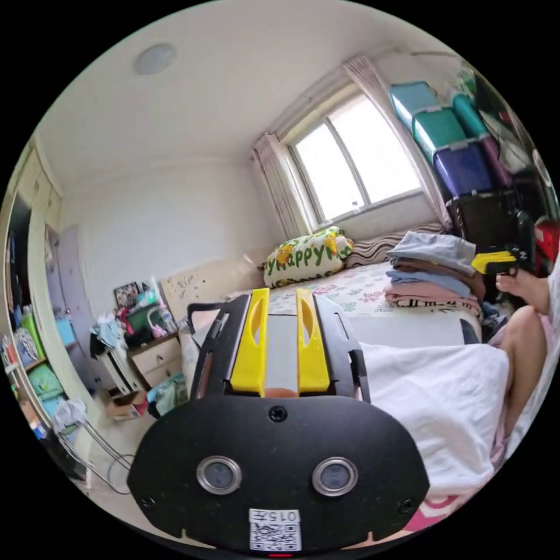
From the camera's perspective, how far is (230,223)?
264.8 cm

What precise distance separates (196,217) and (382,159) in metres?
2.85

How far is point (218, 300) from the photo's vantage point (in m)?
2.28

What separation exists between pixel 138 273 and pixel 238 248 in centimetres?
164.7

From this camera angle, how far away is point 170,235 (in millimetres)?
2076

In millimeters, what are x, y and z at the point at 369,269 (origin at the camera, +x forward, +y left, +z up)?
(1395, -821, 143)

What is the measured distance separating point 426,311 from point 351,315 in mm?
334

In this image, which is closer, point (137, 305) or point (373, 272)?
point (373, 272)

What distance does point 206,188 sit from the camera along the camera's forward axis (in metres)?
2.42

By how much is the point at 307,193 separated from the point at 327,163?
62.1 centimetres

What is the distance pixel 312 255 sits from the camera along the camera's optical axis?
1.79m

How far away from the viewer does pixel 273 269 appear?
2.13 metres

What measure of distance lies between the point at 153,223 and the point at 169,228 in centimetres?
29.2

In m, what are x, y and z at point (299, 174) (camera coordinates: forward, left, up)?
(2.452, -0.313, 1.923)

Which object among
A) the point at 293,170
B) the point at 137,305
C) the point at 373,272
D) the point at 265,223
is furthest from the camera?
the point at 265,223

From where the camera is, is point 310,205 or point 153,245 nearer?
point 153,245

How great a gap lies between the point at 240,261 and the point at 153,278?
138.7cm

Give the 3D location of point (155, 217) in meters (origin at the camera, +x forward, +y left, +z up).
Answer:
(1.941, 1.934, 1.031)

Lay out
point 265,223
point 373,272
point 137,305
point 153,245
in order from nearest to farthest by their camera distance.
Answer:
point 373,272
point 137,305
point 153,245
point 265,223

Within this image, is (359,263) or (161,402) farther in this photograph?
(359,263)

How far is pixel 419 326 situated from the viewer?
15.60 inches

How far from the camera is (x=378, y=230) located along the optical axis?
68.39 inches

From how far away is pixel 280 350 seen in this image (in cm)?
63.2
